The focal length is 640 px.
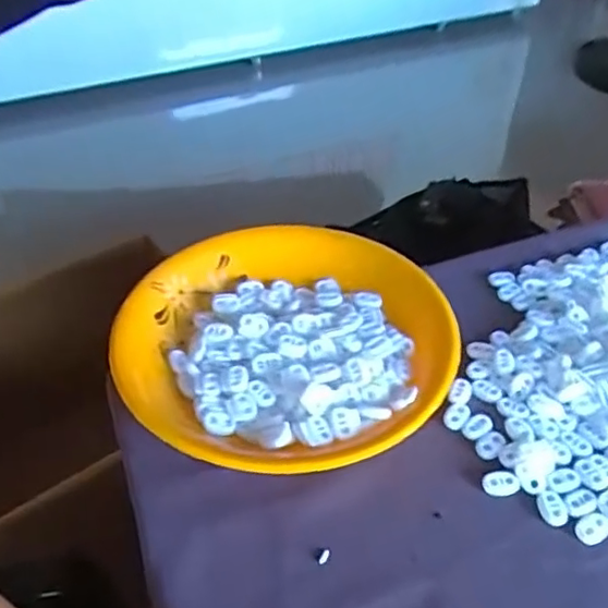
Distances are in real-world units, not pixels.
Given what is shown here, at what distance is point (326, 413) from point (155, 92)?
2539mm

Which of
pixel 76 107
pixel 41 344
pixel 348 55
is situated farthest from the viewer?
pixel 348 55

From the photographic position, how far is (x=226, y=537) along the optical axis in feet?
1.272

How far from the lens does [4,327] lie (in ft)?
3.487

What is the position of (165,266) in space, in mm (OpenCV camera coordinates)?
(-114, -31, 526)

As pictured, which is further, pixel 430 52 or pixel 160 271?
pixel 430 52

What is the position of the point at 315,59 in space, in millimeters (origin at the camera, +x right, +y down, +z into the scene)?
(46, -980, 2576)

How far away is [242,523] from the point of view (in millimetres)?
395

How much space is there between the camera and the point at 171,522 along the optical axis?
0.391 metres

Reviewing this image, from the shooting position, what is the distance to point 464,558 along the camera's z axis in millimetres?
377

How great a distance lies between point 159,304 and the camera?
50.7 centimetres

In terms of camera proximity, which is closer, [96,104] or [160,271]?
[160,271]

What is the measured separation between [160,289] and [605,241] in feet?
1.348

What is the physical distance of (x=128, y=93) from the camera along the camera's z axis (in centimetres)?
219.8

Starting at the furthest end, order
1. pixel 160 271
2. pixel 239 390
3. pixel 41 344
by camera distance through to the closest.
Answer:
pixel 41 344, pixel 160 271, pixel 239 390

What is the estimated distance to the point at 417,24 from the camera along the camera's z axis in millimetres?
2611

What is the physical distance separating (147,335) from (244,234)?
13.3cm

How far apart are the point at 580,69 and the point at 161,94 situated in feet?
5.694

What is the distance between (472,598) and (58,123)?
2.207 metres

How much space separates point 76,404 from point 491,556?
37.14 inches

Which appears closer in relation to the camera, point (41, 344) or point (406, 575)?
point (406, 575)

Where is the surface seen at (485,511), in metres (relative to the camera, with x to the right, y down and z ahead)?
(0.113, 0.129, 0.401)

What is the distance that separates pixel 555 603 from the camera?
0.359 metres
